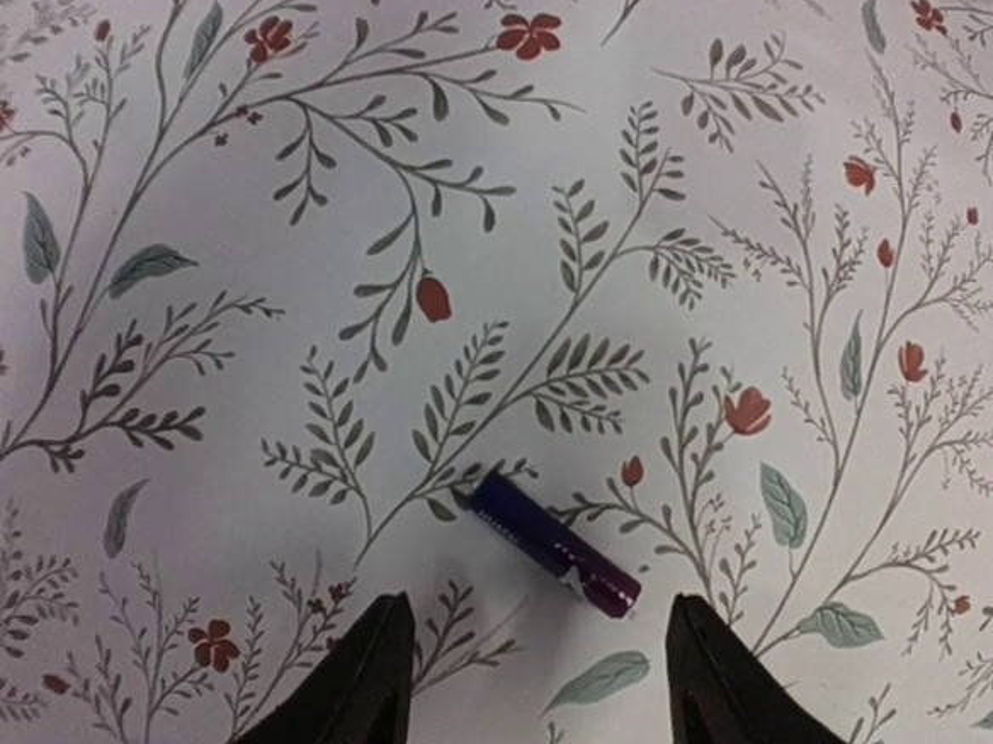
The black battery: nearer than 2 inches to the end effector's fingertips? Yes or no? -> yes
